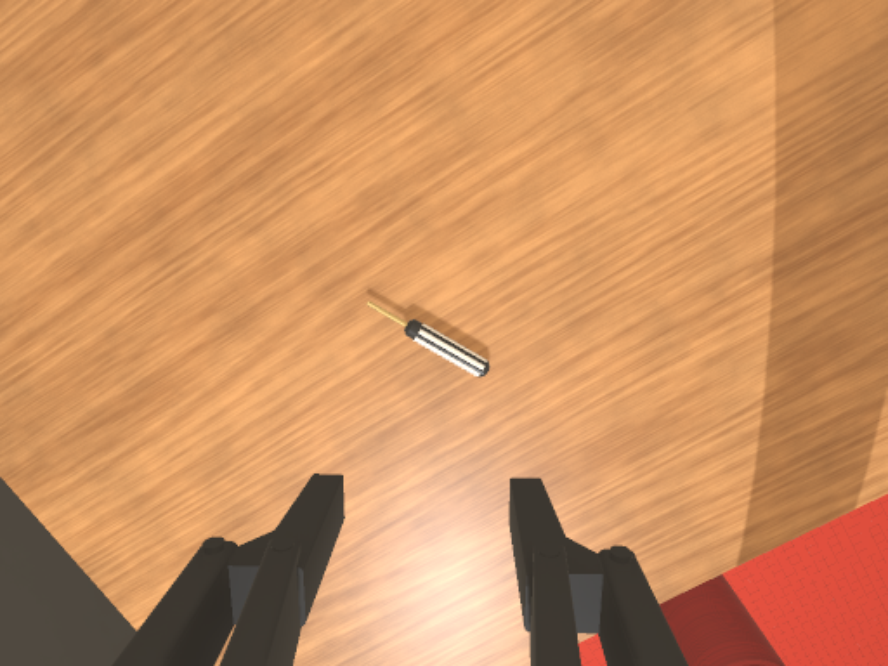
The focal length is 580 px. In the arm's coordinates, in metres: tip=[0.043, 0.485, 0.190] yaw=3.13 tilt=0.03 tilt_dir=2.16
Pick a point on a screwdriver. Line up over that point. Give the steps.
Screwdriver: at (439, 344)
Spot straight below the gripper: (442, 299)
Error right in the image ≈ -0.002 m
Error up in the image ≈ -0.032 m
Image right, in the arm's axes = (cos(yaw), sin(yaw)) = (cos(3.13), sin(3.13)) = (-1.000, 0.012)
Image up, in the arm's axes = (-sin(yaw), cos(yaw)) = (-0.012, -1.000)
Move = error right · image right + error up · image up = -0.002 · (-1.000, 0.012) + (-0.032) · (-0.012, -1.000) = (0.002, 0.032) m
New position = tip + move = (0.043, 0.485) + (0.002, 0.032) = (0.045, 0.517) m
Length of the move = √(0.002² + 0.032²) = 0.032 m
Lined up already (within 0.02 m)? 0.032 ≥ 0.02, so no
